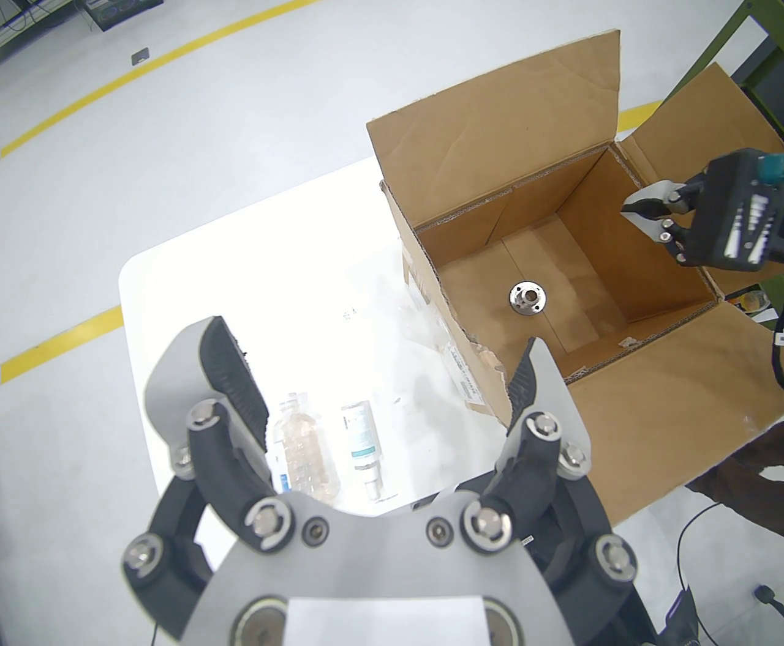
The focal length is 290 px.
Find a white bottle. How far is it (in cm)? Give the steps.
Position in the image: (358, 416)
Endpoints: (355, 403), (375, 500)
Apparent span = √((375 − 355)² + (500 − 403)²) = 99 px
Physical span ≈ 14.5 cm
Depth = focal length × physical span ÷ apparent span = 290 × 14.5 ÷ 99 = 42.5 cm
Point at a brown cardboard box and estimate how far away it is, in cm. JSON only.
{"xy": [507, 180], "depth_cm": 35.0}
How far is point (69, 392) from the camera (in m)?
1.163
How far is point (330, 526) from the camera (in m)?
0.062
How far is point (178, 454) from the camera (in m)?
0.083
